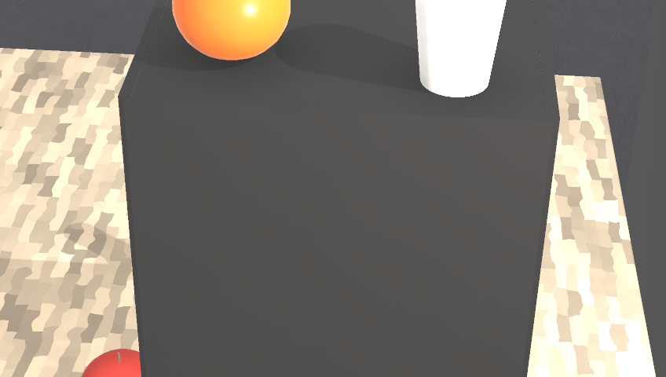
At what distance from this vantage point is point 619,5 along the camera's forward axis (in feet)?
13.64

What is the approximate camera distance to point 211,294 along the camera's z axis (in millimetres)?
966

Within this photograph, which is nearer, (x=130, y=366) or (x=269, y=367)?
(x=269, y=367)

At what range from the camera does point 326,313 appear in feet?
3.18

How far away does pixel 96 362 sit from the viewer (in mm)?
1277

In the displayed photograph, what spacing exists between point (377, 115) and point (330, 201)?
0.07 m

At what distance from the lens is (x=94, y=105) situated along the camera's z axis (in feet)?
5.91

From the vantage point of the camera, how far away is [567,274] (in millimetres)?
1515

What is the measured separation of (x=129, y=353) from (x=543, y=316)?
45.0 cm

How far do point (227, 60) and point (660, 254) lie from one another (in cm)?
93.6

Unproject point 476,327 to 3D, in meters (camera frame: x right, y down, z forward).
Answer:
(0.102, 0.098, 0.965)

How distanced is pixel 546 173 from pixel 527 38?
0.394 ft

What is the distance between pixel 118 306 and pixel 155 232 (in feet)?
1.76

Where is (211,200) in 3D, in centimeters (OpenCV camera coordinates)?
(-8.2, 0.8, 92.0)

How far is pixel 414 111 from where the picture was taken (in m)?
0.88

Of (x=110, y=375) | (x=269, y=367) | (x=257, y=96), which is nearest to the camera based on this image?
(x=257, y=96)

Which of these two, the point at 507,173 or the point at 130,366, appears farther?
the point at 130,366

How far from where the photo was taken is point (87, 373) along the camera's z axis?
1272mm

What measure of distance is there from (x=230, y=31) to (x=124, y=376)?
1.576 ft

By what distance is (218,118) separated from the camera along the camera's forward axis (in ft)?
2.90

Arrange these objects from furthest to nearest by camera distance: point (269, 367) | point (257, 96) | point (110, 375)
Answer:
point (110, 375), point (269, 367), point (257, 96)

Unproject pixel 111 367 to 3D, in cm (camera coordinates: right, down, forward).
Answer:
(-20.6, 16.6, 126.5)
